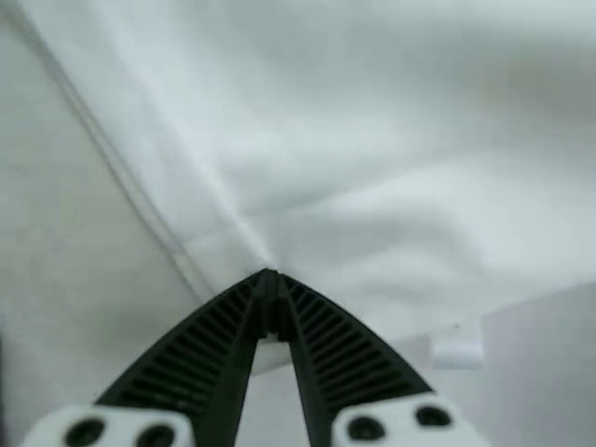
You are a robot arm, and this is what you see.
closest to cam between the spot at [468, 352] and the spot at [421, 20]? the spot at [421, 20]
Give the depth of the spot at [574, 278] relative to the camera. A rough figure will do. 0.12 m
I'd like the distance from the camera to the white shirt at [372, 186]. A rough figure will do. 0.12 m
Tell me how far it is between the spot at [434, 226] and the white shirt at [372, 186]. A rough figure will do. 0.02 m
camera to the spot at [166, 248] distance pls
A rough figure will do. 0.12 m
